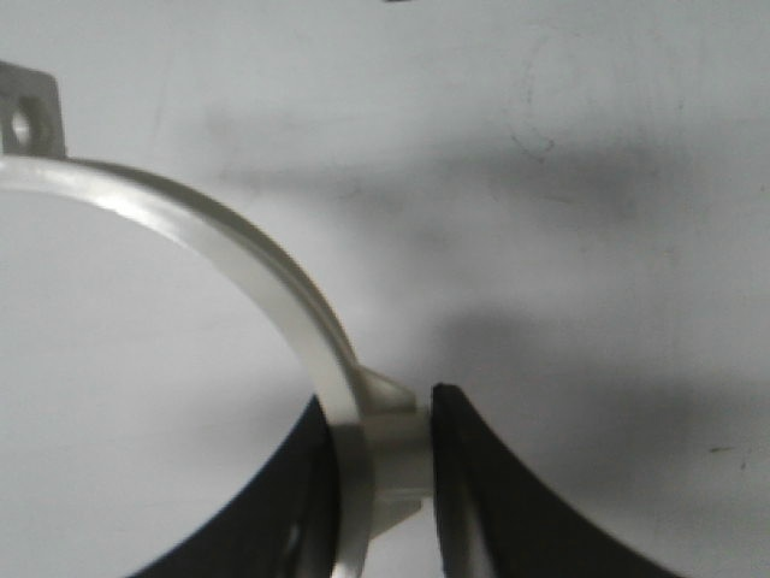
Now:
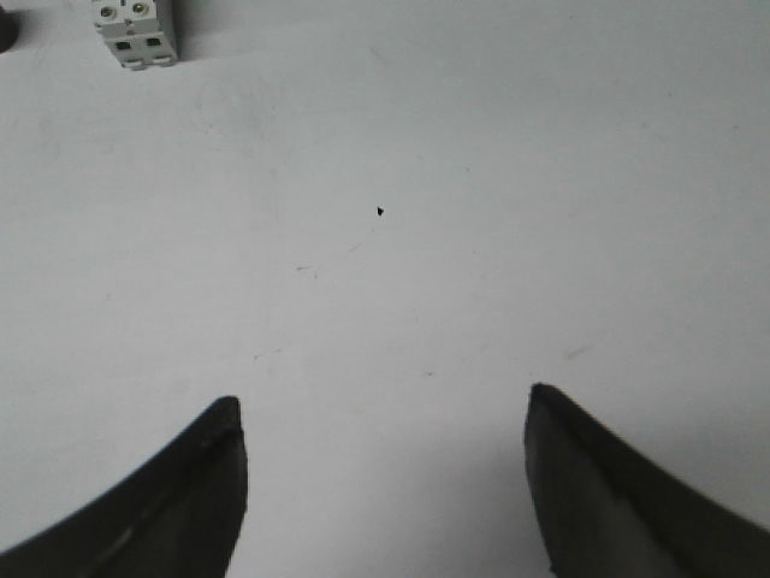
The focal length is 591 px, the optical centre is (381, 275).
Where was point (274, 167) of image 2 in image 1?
[660, 248]
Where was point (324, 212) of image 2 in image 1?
[750, 345]
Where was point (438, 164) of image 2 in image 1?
out of view
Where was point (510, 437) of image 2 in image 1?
out of view
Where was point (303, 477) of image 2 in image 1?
out of view
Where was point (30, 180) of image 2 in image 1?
[195, 256]
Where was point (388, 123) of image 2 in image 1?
out of view
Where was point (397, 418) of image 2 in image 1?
out of view
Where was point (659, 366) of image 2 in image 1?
out of view
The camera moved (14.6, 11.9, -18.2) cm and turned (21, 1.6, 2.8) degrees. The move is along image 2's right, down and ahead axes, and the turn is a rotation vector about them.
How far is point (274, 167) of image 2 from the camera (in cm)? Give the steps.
Match in image 1: (660, 248)
Lens distortion: small
With the camera's turn undone = (660, 248) rotated by (-21, -1.6, -2.8) degrees = (656, 456)
Disparity in x = 656 − 274 = 382 px
Pixels from centre = 656 − 381 = 275 px
Depth = (focal length × move right − pixels from centre × move ahead) ÷ disparity = (591 × 14.6 − 275 × (-18.2)) ÷ 382 = (8628.6 − (-5005)) ÷ 382 = 13633.6 ÷ 382 = 35.7 cm
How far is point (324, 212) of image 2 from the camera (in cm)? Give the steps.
Match in image 1: (750, 345)
Lens distortion: small
With the camera's turn undone = (750, 345) rotated by (-21, -1.6, -2.8) degrees = (776, 561)
Disparity in x = 776 − 324 = 452 px
Pixels from centre = 776 − 381 = 395 px
Depth = (focal length × move right − pixels from centre × move ahead) ÷ disparity = (591 × 14.6 − 395 × (-18.2)) ÷ 452 = (8628.6 − (-7189)) ÷ 452 = 15817.6 ÷ 452 = 35.0 cm
